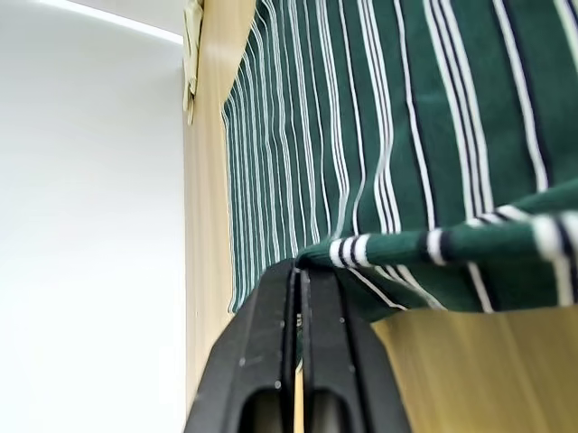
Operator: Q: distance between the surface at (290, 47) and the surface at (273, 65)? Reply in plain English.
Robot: The surface at (290, 47) and the surface at (273, 65) are 36 millimetres apart.
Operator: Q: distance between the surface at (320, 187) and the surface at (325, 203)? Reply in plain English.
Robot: The surface at (320, 187) and the surface at (325, 203) are 14 millimetres apart.
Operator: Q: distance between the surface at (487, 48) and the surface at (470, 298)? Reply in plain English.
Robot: The surface at (487, 48) and the surface at (470, 298) are 82 millimetres apart.
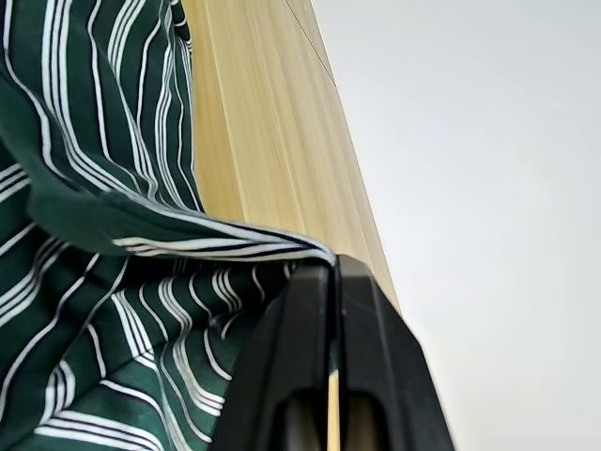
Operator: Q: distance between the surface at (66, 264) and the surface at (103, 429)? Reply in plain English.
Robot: The surface at (66, 264) and the surface at (103, 429) are 74 millimetres apart.
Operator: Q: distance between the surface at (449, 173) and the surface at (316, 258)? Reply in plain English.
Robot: The surface at (449, 173) and the surface at (316, 258) are 690 millimetres apart.
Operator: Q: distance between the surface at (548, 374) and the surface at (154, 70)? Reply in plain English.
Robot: The surface at (548, 374) and the surface at (154, 70) are 778 millimetres apart.
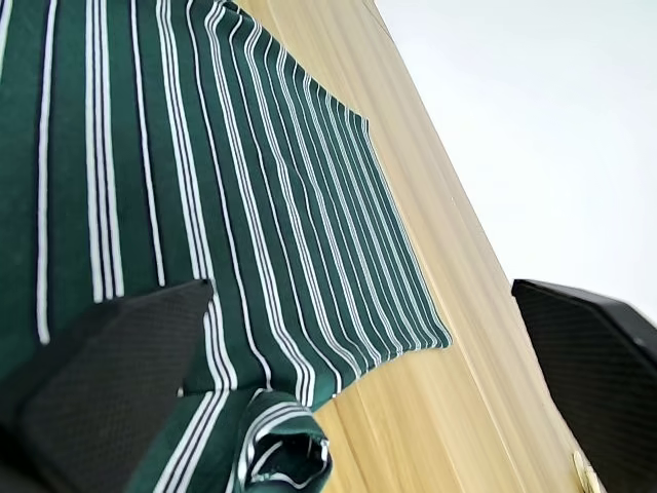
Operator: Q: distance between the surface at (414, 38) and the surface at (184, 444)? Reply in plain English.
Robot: The surface at (414, 38) and the surface at (184, 444) are 885 millimetres apart.
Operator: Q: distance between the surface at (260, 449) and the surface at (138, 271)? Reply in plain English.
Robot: The surface at (260, 449) and the surface at (138, 271) are 88 millimetres apart.
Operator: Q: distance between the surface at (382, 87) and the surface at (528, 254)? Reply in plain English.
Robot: The surface at (382, 87) and the surface at (528, 254) are 432 millimetres apart.
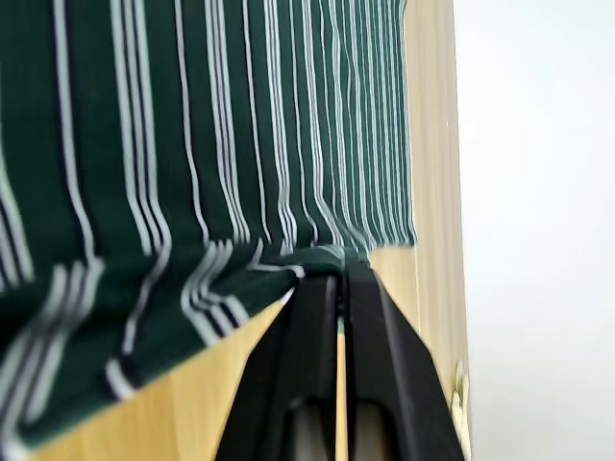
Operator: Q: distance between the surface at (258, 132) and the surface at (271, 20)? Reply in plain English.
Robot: The surface at (258, 132) and the surface at (271, 20) are 60 millimetres apart.
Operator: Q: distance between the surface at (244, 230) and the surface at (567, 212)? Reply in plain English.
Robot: The surface at (244, 230) and the surface at (567, 212) are 715 millimetres apart.
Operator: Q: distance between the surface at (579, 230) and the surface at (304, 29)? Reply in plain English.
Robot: The surface at (579, 230) and the surface at (304, 29) are 682 millimetres apart.
